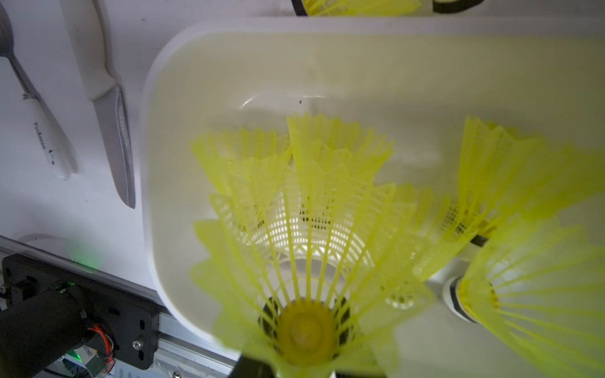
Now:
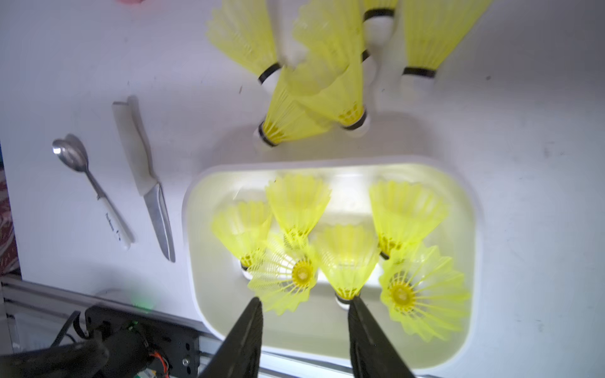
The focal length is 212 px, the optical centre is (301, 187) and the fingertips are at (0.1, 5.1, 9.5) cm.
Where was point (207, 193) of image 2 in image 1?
[189, 86]
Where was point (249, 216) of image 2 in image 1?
[254, 148]
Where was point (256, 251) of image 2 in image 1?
[260, 202]
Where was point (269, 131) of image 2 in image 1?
[308, 1]
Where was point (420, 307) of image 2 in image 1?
[520, 323]
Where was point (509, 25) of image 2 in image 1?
out of view
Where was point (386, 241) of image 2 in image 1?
[471, 214]
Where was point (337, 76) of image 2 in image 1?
out of view
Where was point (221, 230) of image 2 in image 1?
[209, 157]
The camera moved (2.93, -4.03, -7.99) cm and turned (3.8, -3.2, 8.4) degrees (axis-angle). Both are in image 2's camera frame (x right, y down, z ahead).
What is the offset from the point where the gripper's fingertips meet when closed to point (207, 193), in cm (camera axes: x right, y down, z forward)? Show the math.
Match in image 1: (189, 86)
Lens distortion: small
Corrected for the turn = (189, 86) rotated by (-3.8, 3.2, -8.4) degrees = (195, 121)
Parallax in y = 121 - 193 = -72 px
Pixels from centre = 121 - 187 = -66 px
Depth = (focal length × move down - pixels from centre × move ahead) / parallax = (212 × (-4.03) - (-66) × (-7.99)) / (-72) = (-854.36 - 527.34) / (-72) = -1381.7 / (-72) = 19.2 cm
Right of the camera = (x - centre x) × depth / focal length = (207 - 301) × 19.2 / 212 = -8.5 cm
Down from the camera = (y - centre y) × depth / focal length = (193 - 187) × 19.2 / 212 = 0.5 cm
From the fingertips = (right, down, depth) - fingertips = (-8.5, 0.5, 19.2) - (0.1, 5.1, 9.5) = (-8.6, -4.6, 9.7) cm
Between the fingers? no
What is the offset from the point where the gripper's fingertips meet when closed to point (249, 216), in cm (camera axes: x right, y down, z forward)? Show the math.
Match in image 1: (254, 148)
Lens distortion: small
Corrected for the turn = (254, 148) rotated by (-3.8, 3.2, -8.4) degrees = (263, 169)
Parallax in y = 169 - 216 = -47 px
Pixels from centre = 169 - 187 = -18 px
Depth = (focal length × move down - pixels from centre × move ahead) / parallax = (212 × (-4.03) - (-18) × (-7.99)) / (-47) = (-854.36 - 143.82) / (-47) = -998.18 / (-47) = 21.2 cm
Right of the camera ≈ -5.1 cm
Down from the camera ≈ 2.6 cm
From the fingertips = (right, down, depth) - fingertips = (-5.1, 2.6, 21.2) - (0.1, 5.1, 9.5) = (-5.2, -2.5, 11.7) cm
Between the fingers? no
